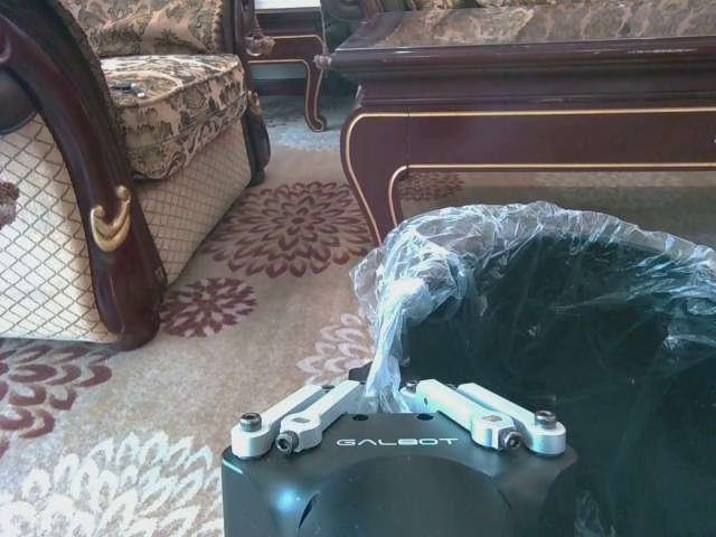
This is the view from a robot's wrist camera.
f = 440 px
Input: Can you tell how far the spot at pixel column 87, row 229 is from the camera? Reply in plain English.
Output: In camera coordinates, the spot at pixel column 87, row 229 has a depth of 711 mm.
Input: How long would a straight line from the spot at pixel column 45, row 75 to the spot at pixel column 237, row 26 be? Reply in plain English.
Output: The distance of the spot at pixel column 45, row 75 from the spot at pixel column 237, row 26 is about 778 mm.
Input: Calculate the distance from the spot at pixel column 469, row 72 to the spot at pixel column 15, row 347. Reply in plain English.
Output: Measured point to point, the spot at pixel column 469, row 72 and the spot at pixel column 15, row 347 are 1006 mm apart.
